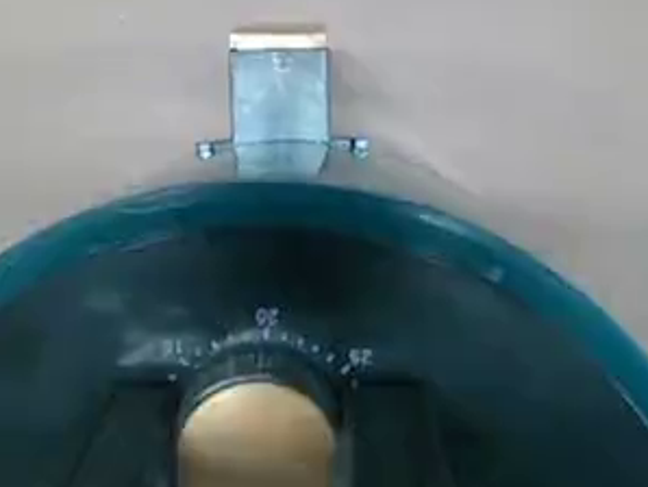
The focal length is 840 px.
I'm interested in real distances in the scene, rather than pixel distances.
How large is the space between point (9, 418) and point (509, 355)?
104 millimetres

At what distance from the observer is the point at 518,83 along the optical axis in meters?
0.420

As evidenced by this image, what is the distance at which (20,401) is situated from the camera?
0.581 feet

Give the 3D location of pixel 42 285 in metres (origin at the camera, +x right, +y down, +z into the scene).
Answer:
(-0.058, 0.009, 0.175)

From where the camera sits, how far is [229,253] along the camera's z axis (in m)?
0.173

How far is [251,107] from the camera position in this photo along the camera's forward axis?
0.294m

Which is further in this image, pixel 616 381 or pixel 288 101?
pixel 288 101

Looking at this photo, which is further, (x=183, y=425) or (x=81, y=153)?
(x=81, y=153)

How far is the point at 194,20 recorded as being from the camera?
417 millimetres

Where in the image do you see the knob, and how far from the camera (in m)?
(253, 455), 0.158 m

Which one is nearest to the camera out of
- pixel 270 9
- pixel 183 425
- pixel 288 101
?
pixel 183 425

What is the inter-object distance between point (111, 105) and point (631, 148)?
26.5 centimetres

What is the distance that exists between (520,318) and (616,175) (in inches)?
10.95

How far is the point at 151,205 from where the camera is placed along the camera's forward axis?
0.578ft

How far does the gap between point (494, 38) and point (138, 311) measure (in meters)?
0.296

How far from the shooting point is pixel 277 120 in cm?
29.4

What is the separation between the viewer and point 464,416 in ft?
0.580

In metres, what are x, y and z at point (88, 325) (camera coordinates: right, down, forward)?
(-0.049, 0.017, 0.175)
